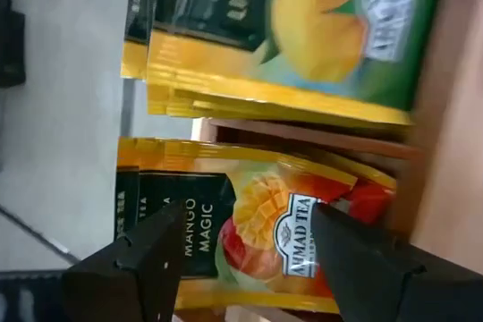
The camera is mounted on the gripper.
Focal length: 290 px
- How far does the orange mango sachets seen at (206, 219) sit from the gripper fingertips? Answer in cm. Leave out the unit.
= 1.8
